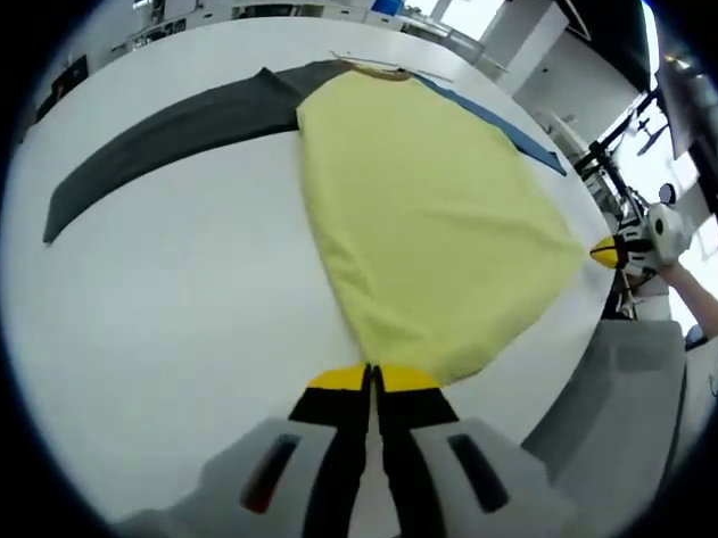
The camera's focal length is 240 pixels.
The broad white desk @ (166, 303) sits 10.9 centimetres from the camera.
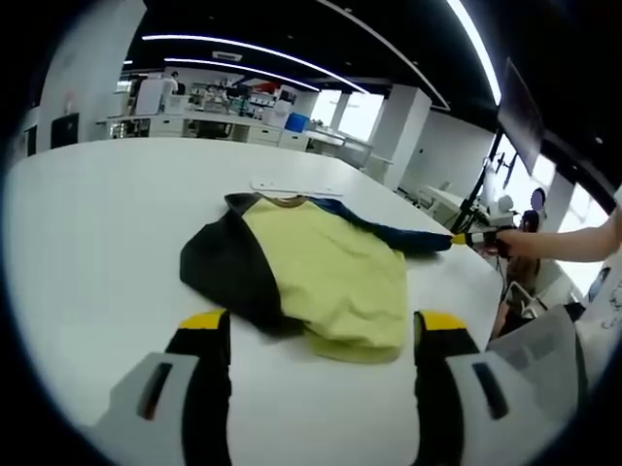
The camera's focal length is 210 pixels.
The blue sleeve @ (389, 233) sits 44.1 centimetres from the camera.
